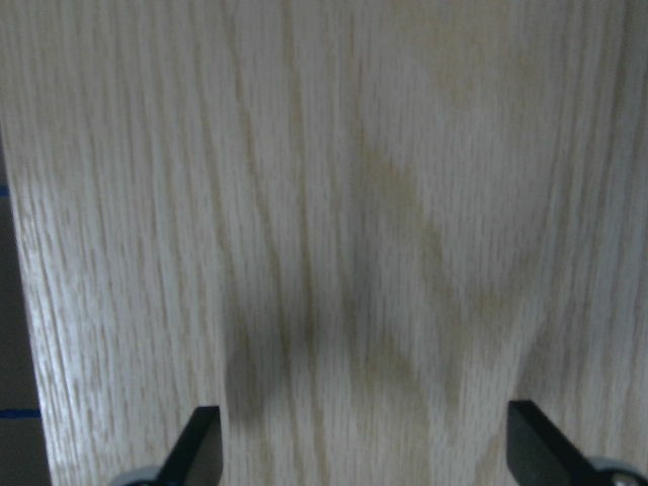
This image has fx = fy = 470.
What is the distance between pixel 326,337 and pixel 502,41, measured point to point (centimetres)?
approx 11 cm
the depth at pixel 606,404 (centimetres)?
The camera is 17 cm from pixel 606,404.
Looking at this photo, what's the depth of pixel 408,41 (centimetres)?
Its depth is about 15 cm.
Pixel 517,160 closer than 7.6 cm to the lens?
No
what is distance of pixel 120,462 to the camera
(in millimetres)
170 mm, roughly.
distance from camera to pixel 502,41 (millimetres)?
Maybe 146 mm.
